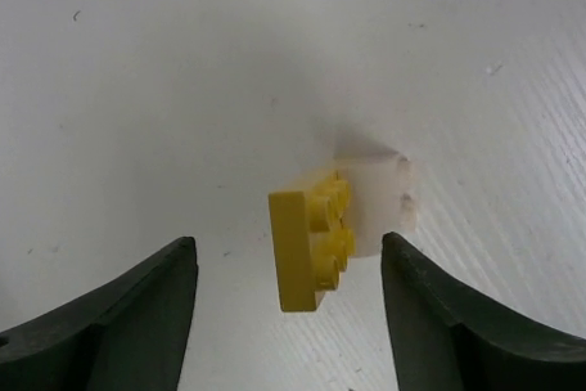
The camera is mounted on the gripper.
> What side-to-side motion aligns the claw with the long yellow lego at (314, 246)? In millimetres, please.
7 millimeters to the right
